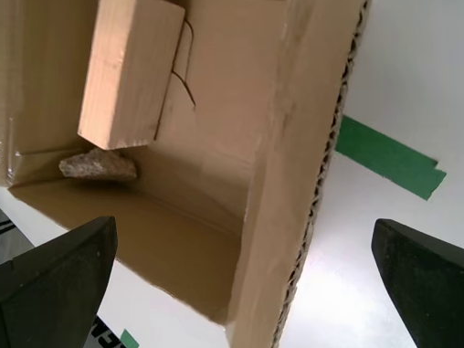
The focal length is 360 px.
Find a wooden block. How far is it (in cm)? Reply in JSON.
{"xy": [138, 26], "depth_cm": 26.2}
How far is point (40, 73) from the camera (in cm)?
29.9
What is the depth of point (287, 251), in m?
0.108
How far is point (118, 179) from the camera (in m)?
0.343
